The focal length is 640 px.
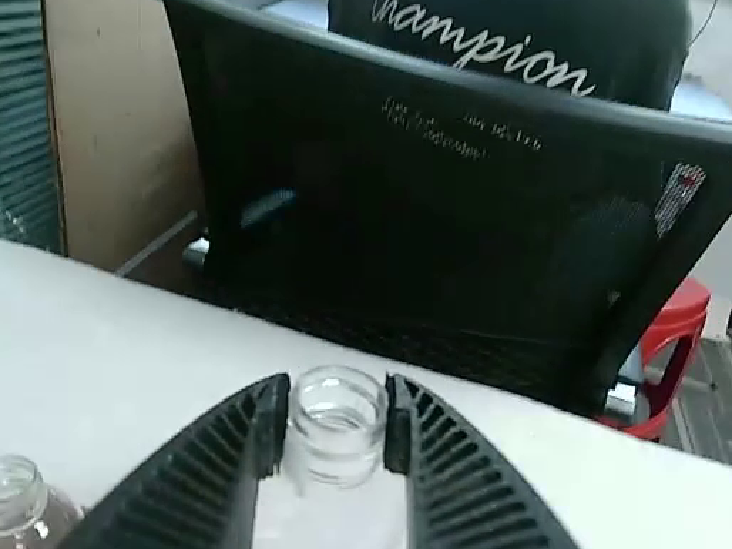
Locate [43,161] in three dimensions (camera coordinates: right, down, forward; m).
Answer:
(-0.570, -0.199, 1.139)

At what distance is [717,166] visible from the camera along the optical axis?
1.512 ft

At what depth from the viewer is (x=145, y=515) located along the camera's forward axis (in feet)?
0.296

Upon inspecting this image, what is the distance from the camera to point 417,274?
0.623 metres

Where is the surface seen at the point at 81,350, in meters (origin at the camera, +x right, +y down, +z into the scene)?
(-0.189, 0.050, 0.424)

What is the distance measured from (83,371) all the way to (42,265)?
0.136m

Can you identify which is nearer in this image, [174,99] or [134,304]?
[134,304]

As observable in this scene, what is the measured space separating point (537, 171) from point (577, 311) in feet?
0.515

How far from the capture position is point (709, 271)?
213.7cm

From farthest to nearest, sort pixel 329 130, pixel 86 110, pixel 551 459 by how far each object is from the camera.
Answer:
pixel 86 110
pixel 329 130
pixel 551 459

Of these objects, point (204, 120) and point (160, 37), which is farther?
point (160, 37)

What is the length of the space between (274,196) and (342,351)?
21.7 cm

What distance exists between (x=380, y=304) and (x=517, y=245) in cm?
15.4

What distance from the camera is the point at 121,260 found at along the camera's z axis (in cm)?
146.3

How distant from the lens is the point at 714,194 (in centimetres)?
47.7

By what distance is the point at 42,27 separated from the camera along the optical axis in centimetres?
103.8

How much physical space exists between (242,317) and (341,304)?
0.190 m

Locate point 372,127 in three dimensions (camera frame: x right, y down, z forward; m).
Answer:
(0.005, -0.123, 0.543)

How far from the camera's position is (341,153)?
1.879 ft

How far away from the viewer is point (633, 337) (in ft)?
1.970

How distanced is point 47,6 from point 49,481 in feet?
3.060

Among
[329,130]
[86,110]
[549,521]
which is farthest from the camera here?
[86,110]

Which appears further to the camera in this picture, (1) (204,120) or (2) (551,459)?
(1) (204,120)
